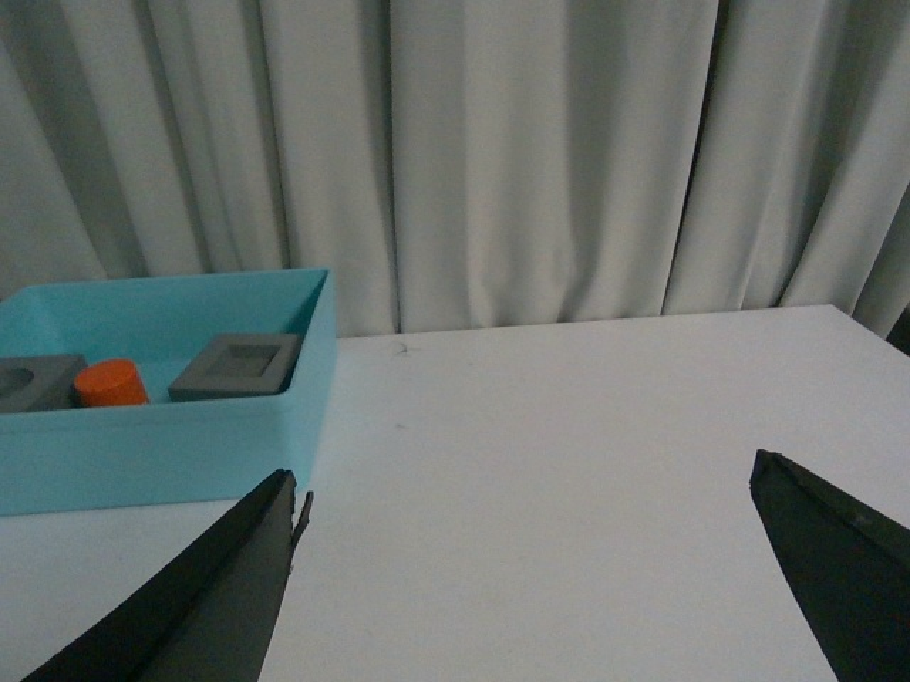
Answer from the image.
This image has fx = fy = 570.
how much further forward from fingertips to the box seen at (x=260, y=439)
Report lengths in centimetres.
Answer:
25.7 centimetres.
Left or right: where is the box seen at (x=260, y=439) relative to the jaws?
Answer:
Left.
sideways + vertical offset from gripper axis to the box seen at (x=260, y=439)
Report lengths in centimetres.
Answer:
15.5 centimetres left, 20.3 centimetres down.
